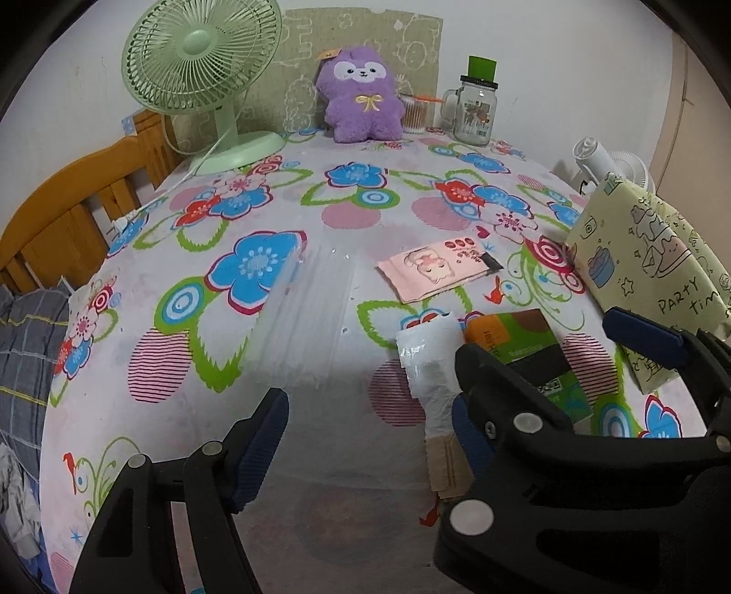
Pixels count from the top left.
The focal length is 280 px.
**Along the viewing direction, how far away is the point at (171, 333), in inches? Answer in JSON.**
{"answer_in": 6.2}

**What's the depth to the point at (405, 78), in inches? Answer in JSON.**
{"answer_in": 16.5}

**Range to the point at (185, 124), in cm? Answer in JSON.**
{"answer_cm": 37.7}

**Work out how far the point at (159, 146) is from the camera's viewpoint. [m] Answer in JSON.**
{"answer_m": 0.353}

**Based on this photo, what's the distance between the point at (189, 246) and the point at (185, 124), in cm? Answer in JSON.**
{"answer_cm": 42.2}

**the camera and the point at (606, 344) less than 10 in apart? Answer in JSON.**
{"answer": true}

